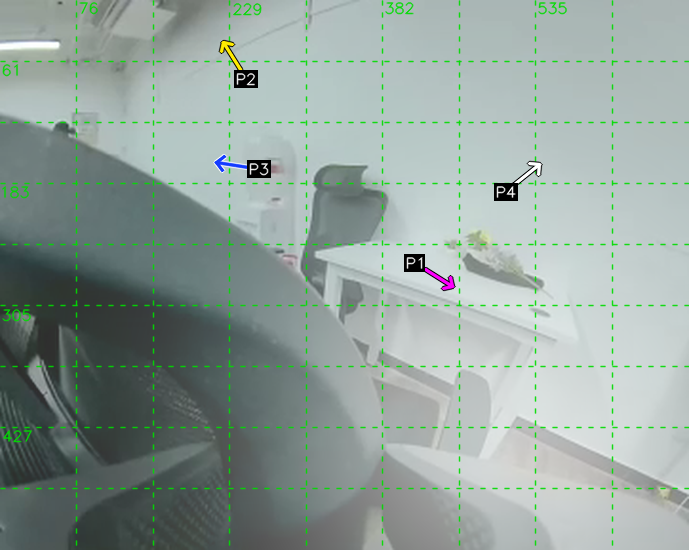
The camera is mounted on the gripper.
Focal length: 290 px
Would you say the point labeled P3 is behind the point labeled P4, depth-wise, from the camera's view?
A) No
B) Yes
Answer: B) Yes
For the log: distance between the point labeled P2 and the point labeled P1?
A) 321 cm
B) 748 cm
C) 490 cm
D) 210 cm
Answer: A) 321 cm
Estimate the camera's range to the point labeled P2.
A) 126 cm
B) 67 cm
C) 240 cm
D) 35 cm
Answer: C) 240 cm
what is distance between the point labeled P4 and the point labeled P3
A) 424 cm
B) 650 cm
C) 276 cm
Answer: C) 276 cm
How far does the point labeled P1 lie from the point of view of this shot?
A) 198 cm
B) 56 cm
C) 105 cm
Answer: C) 105 cm
